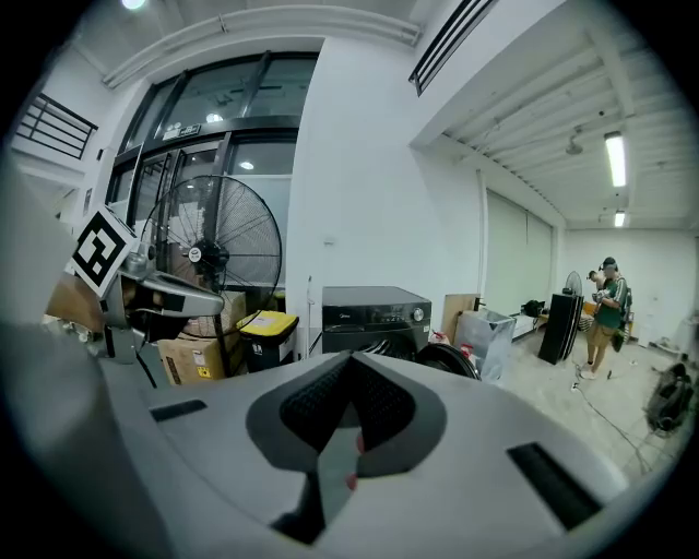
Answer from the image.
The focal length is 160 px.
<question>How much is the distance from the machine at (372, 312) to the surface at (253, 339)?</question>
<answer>From the machine at (372, 312) to the surface at (253, 339) it is 0.91 m.</answer>
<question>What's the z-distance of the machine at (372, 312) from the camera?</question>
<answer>The machine at (372, 312) lies at roughly 0.76 m from the camera.</answer>
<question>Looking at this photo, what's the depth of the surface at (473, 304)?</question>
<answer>The z-distance from the camera to the surface at (473, 304) is 1.81 m.</answer>
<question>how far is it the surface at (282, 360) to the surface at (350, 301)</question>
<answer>Going straight from the surface at (282, 360) to the surface at (350, 301) covers 0.83 m.</answer>
